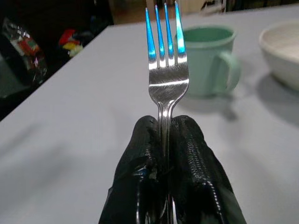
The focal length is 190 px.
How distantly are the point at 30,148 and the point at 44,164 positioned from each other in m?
0.045

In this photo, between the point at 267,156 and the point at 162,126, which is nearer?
the point at 162,126

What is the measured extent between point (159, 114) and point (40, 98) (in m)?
0.318

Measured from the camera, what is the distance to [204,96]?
0.268 meters

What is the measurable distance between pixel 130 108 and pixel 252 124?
0.520 feet

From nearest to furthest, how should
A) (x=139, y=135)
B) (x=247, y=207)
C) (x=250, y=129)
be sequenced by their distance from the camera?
(x=139, y=135)
(x=247, y=207)
(x=250, y=129)

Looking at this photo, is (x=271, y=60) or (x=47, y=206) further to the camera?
(x=271, y=60)

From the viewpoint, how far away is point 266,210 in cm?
14.8

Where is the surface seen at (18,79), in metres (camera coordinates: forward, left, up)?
(1.082, 0.758, 0.177)

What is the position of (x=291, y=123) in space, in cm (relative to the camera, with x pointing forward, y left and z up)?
(21.3, -16.0, -1.4)

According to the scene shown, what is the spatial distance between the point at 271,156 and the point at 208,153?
0.509ft

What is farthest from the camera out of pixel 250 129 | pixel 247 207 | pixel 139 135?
pixel 250 129

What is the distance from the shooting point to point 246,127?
21.8 centimetres

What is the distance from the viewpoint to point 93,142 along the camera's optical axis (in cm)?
23.5

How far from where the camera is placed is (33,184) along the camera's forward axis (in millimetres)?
200

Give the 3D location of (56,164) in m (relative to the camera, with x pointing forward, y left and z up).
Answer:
(0.216, 0.106, -0.062)

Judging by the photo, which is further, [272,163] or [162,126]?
[272,163]

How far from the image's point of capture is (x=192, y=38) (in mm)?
267

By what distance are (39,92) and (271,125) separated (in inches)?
15.21

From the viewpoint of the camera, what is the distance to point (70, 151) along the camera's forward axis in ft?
0.752

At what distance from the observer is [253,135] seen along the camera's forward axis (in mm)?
208

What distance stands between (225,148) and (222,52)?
10.7 cm

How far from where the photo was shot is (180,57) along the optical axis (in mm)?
118
